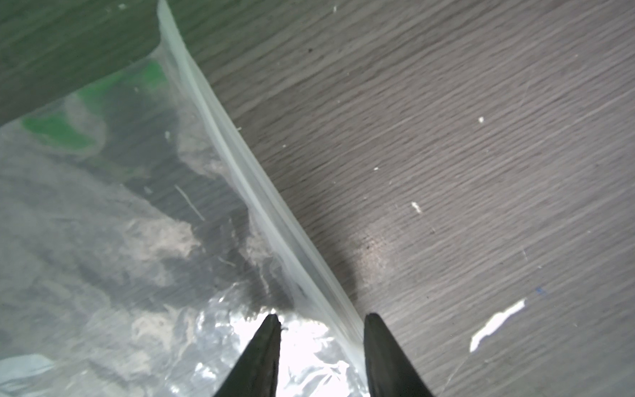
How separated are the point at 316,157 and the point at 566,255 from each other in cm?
12.4

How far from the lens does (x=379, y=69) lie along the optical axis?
8.8 cm

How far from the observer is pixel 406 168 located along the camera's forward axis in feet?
0.316

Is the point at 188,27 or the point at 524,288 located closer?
the point at 188,27

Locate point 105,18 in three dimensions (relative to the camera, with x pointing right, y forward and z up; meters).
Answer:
(-0.069, 0.077, 0.055)

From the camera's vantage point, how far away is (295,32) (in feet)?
0.272

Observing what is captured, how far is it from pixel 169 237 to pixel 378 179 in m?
0.084

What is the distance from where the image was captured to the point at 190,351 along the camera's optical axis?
103 millimetres

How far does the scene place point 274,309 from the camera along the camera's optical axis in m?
0.103

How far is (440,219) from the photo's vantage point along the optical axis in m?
0.102

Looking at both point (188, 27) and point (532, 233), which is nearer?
point (188, 27)

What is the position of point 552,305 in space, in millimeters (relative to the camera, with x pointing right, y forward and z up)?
(113, 116, -48)

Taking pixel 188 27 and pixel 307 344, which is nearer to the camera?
pixel 188 27

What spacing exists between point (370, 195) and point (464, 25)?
6.8cm

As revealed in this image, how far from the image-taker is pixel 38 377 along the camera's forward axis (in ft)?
0.319

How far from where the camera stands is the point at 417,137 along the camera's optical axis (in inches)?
3.71

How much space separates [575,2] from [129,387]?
229 mm
